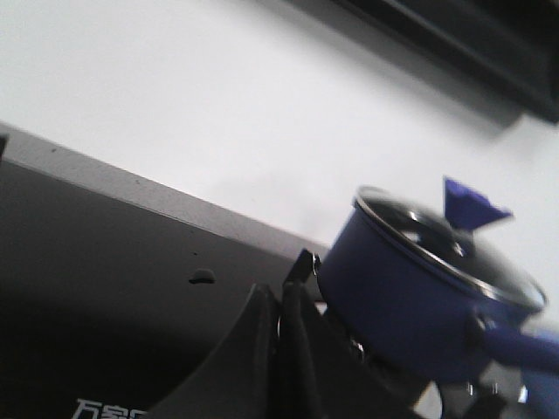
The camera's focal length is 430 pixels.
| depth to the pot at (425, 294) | 0.29 m |
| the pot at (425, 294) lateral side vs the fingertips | right |
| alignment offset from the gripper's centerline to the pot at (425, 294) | 0.10 m right; 0.10 m down |
